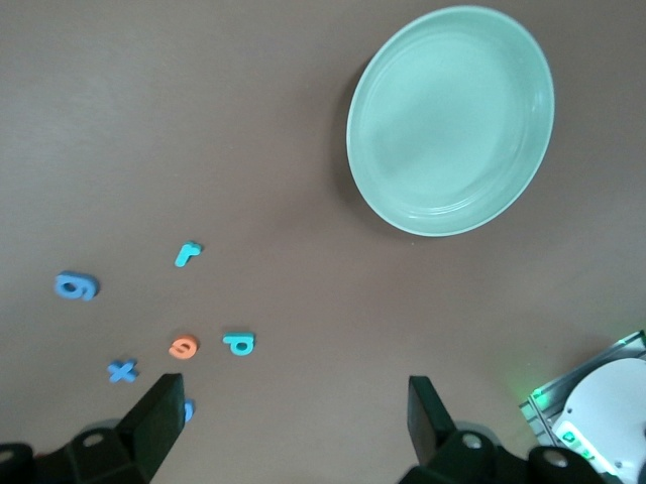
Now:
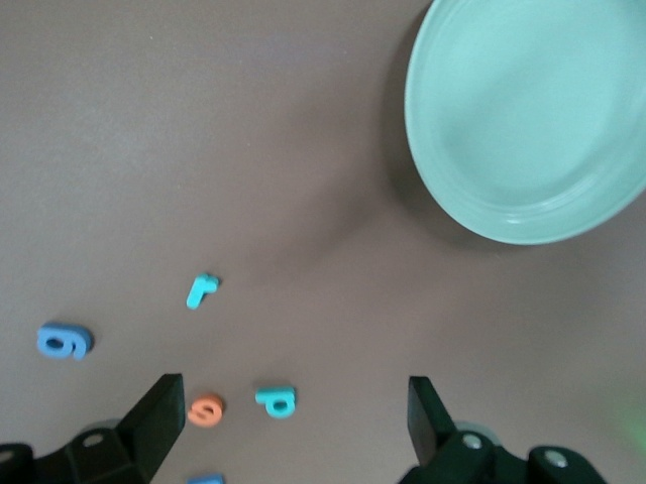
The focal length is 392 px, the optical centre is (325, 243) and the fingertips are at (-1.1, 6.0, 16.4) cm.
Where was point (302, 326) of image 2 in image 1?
[262, 286]
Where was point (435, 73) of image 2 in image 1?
[371, 107]
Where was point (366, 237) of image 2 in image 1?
[315, 222]
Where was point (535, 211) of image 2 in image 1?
[439, 211]
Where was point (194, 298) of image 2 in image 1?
[181, 260]
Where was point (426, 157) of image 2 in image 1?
[360, 168]
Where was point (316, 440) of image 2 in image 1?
[268, 374]
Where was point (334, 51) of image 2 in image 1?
[299, 85]
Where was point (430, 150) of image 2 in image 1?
[364, 162]
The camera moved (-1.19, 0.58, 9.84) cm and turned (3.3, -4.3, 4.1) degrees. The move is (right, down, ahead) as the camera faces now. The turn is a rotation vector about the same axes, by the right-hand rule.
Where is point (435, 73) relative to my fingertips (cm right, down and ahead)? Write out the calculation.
Match in image 1: (371, 107)
Lens distortion: small
With the camera's turn undone = (371, 107) rotated by (-3.3, 4.3, -4.1) degrees = (391, 127)
Shift in y = 127 - 73 = 54 px
Pixels from centre = 127 - 243 = -116 px
Depth = (focal length × move down - pixels from centre × move ahead) / shift = (392 × 0.58 - (-116) × 9.84) / 54 = (227.36 - (-1141.44)) / 54 = 1368.8 / 54 = 25.3 cm
Right of the camera ≈ 7.2 cm
Down from the camera ≈ -11.2 cm
From the fingertips = (right, down, depth) - fingertips = (7.2, -11.2, 25.3) - (-1.1, 6.0, 16.4) = (8.3, -17.2, 8.9) cm
Between the fingers? no
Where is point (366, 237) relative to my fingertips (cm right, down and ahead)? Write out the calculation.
Match in image 1: (315, 222)
Lens distortion: small
With the camera's turn undone = (315, 222) rotated by (-3.3, 4.3, -4.1) degrees = (344, 244)
Shift in x = 344 - 366 = -22 px
Pixels from centre = 344 - 325 = 19 px
Depth = (focal length × move right - pixels from centre × move ahead) / shift = (392 × (-1.19) - 19 × 9.84) / (-22) = (-466.48 - 186.96) / (-22) = -653.44 / (-22) = 29.7 cm
Right of the camera = (x - centre x) × depth / focal length = (366 - 325) × 29.7 / 392 = 3.1 cm
Down from the camera = (y - centre y) × depth / focal length = (237 - 243) × 29.7 / 392 = -0.5 cm
From the fingertips = (right, down, depth) - fingertips = (3.1, -0.5, 29.7) - (-1.1, 6.0, 16.4) = (4.2, -6.5, 13.3) cm
Between the fingers? no
